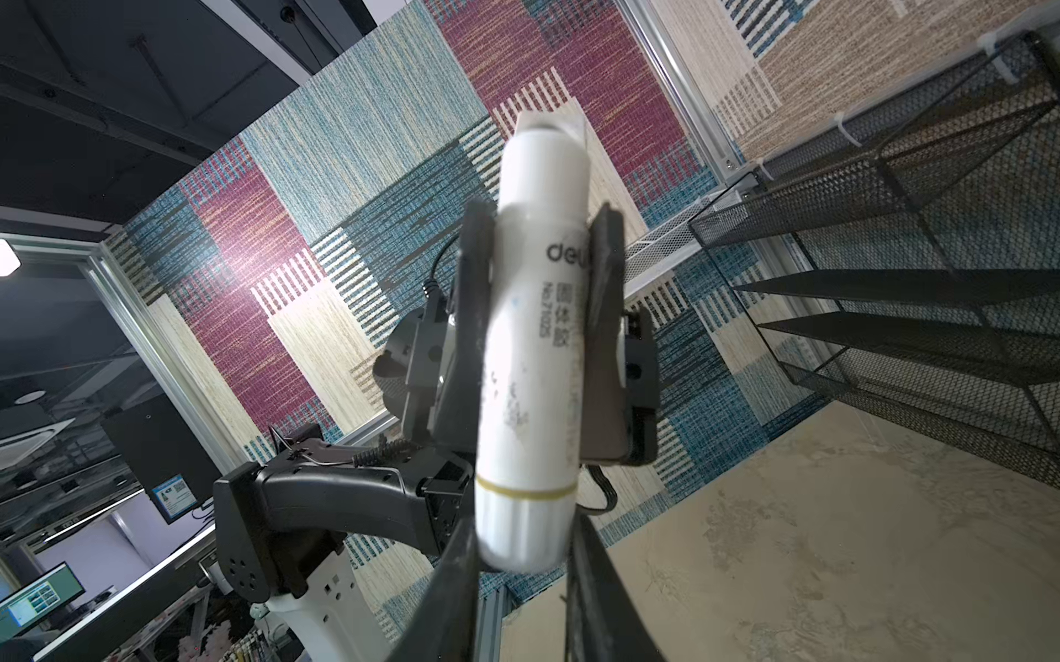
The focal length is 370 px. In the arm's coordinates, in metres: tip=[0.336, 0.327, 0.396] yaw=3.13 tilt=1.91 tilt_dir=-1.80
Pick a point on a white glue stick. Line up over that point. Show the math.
White glue stick: pixel (535, 334)
Where the gripper would land: (520, 539)
Error right in the image ≈ 0.028 m
Error up in the image ≈ -0.011 m (as if seen from straight overhead; perspective puts the point's pixel above the landing spot)
Image right, in the arm's axes = (cos(yaw), sin(yaw)) = (cos(3.13), sin(3.13)) = (-1.000, 0.012)
Image up, in the arm's axes = (-sin(yaw), cos(yaw)) = (-0.012, -1.000)
Move = error right · image right + error up · image up = 0.028 · (-1.000, 0.012) + (-0.011) · (-0.012, -1.000) = (-0.028, 0.011) m
Target = tip + move = (0.336, 0.327) + (-0.028, 0.011) = (0.308, 0.338) m
Length of the move = √((-0.028)² + 0.011²) = 0.030 m
Lined up before moving (within 0.02 m)? 0.030 ≥ 0.02, so no
